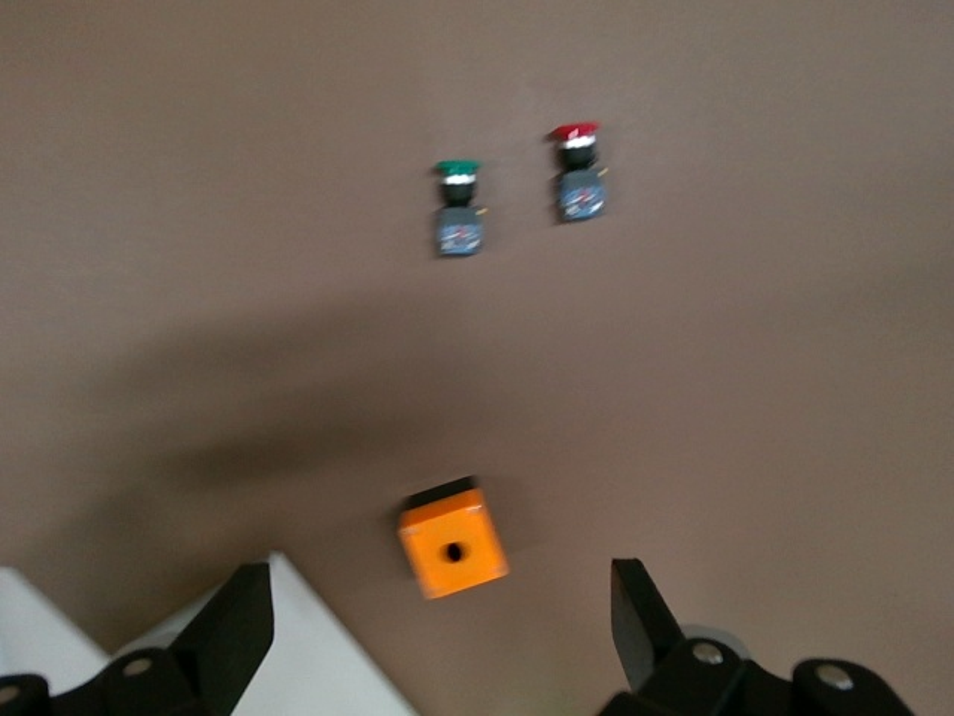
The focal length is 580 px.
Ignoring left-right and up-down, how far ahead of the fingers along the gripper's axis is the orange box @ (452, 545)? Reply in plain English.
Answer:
The forward offset of the orange box @ (452, 545) from the gripper's fingertips along the approach axis is 0.354 m.
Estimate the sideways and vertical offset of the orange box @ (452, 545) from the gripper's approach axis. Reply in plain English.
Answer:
The sideways and vertical offset from the gripper's axis to the orange box @ (452, 545) is 0.012 m to the left and 0.153 m down.
